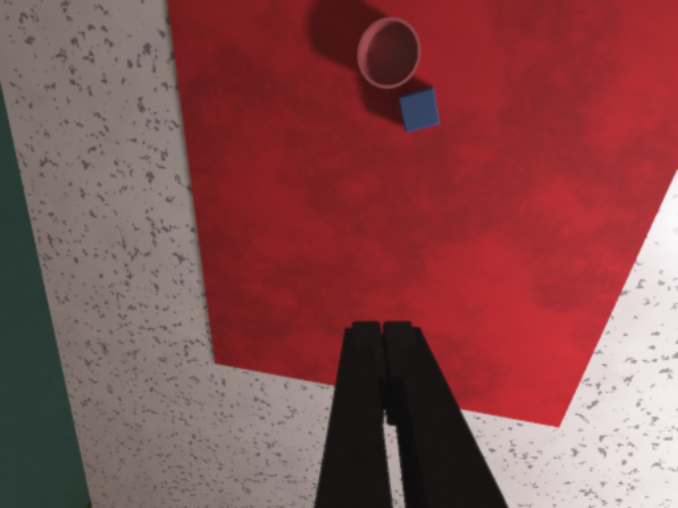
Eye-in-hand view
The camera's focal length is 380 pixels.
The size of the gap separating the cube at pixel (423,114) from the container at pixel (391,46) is 0.6 cm.
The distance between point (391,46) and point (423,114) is 4.9 cm.
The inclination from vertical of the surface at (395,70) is 89°.
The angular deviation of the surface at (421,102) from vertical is 90°.
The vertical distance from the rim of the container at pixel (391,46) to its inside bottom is 2.1 cm.
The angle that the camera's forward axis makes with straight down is 29°.
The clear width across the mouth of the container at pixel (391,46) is 3.4 cm.
